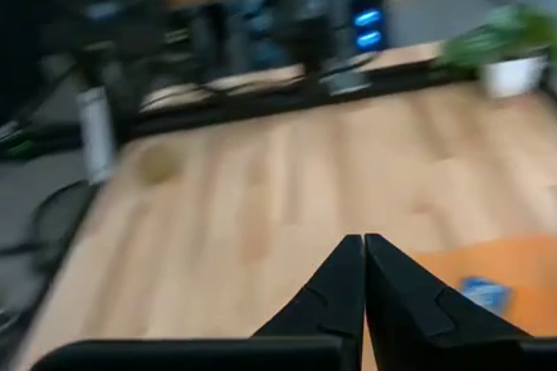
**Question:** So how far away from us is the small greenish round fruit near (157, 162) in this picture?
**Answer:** The camera is 0.624 m from the small greenish round fruit near (157, 162).

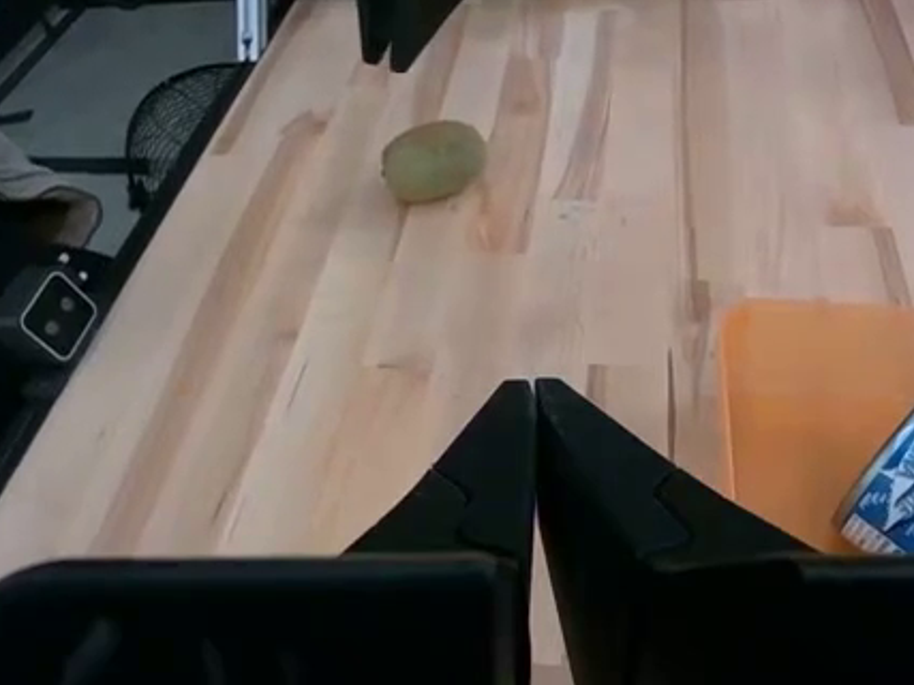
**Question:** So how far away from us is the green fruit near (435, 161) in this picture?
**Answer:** The camera is 0.470 m from the green fruit near (435, 161).

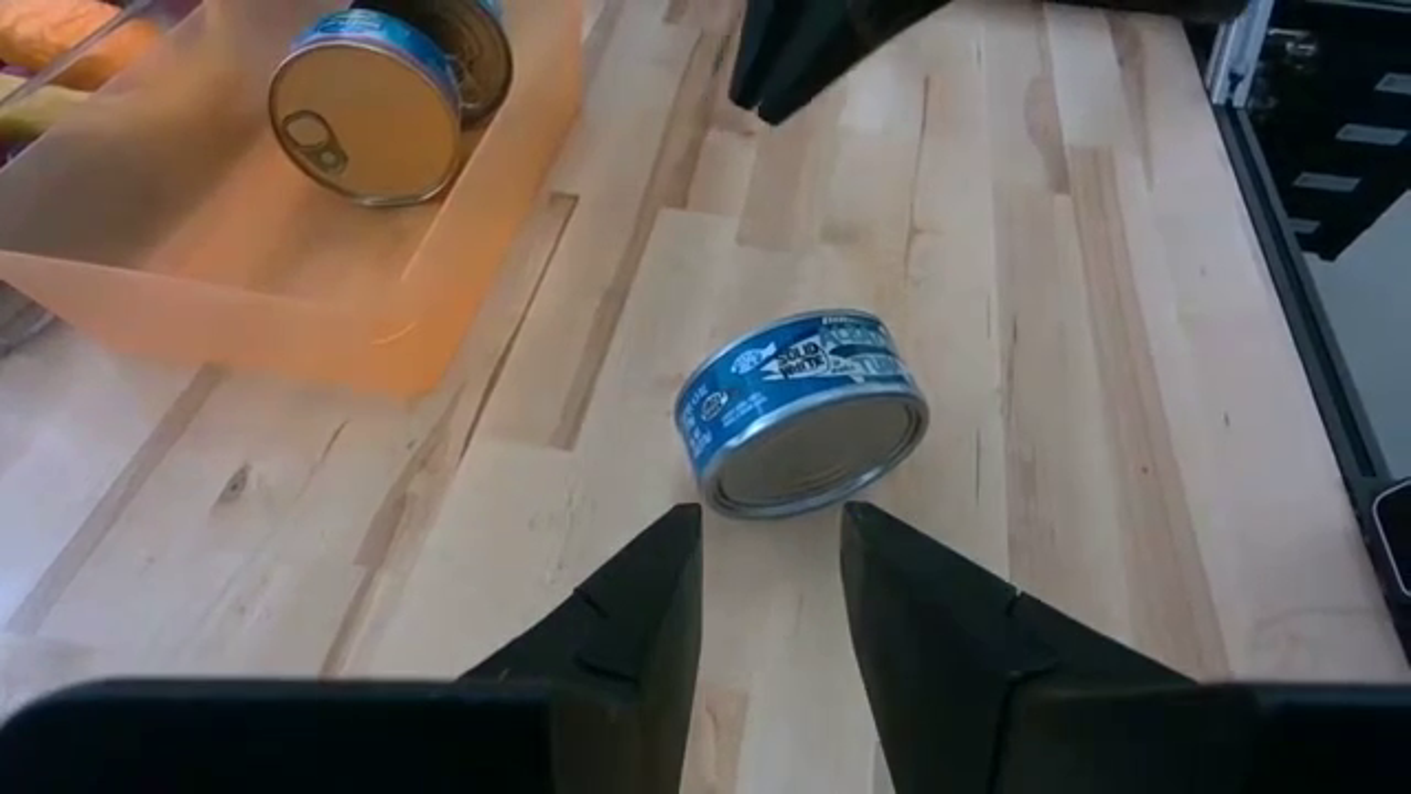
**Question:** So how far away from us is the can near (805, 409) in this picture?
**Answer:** The camera is 0.212 m from the can near (805, 409).

